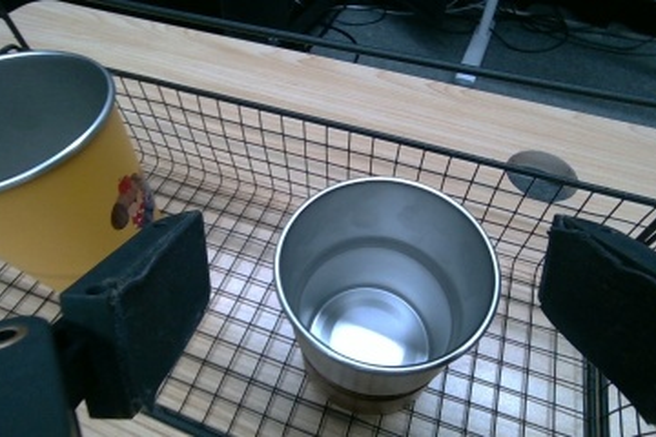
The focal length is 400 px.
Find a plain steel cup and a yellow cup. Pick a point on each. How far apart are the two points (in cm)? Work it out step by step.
Plain steel cup: pixel (387, 268), depth ≈ 19.9 cm
Yellow cup: pixel (55, 203), depth ≈ 14.1 cm
Offset across the image ≈ 13.0 cm
Depth offset = 19.9 - 14.1 = 5.8 cm
Total distance = √(offset across the image² + depth offset²) = √(13.0² + 5.8²) = 14.2 cm
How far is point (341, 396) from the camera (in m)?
0.160
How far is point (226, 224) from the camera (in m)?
0.254
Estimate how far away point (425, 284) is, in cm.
19.0
